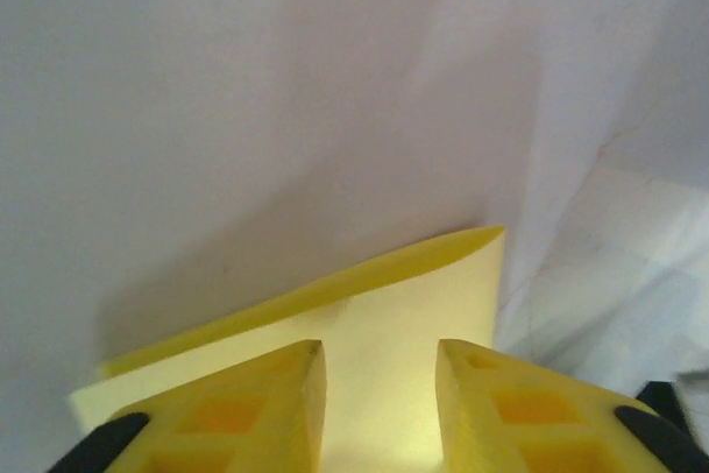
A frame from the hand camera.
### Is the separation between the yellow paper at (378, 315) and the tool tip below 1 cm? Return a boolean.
False

